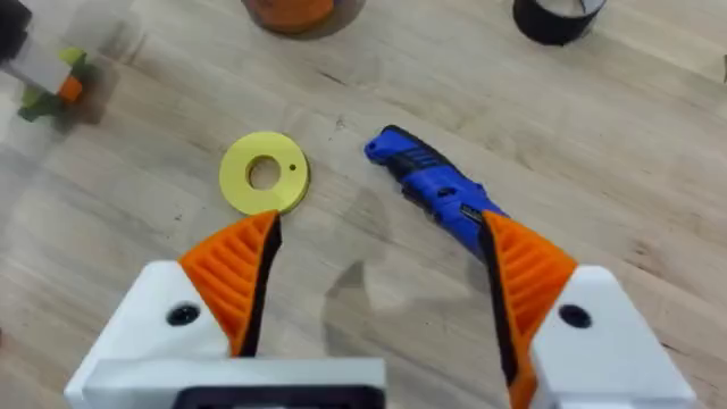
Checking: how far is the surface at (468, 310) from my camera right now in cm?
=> 40.7
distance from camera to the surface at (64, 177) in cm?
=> 44.1
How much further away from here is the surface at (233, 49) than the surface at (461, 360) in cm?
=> 7.3
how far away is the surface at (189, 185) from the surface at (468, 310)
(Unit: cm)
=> 31.4
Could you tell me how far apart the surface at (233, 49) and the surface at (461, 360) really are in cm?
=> 41.2
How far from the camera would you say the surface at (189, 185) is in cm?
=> 43.7
